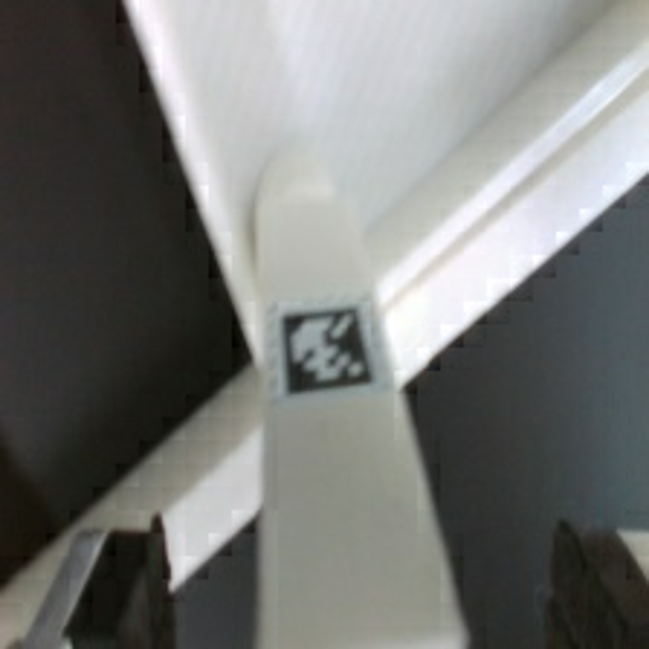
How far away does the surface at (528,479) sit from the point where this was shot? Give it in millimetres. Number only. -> 261
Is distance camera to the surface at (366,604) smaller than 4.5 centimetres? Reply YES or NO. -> NO.
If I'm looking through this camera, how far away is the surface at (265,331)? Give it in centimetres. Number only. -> 12.0
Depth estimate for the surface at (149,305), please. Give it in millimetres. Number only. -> 192
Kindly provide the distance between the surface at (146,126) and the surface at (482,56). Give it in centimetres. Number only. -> 13.5
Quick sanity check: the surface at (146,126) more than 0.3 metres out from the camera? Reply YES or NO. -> NO.
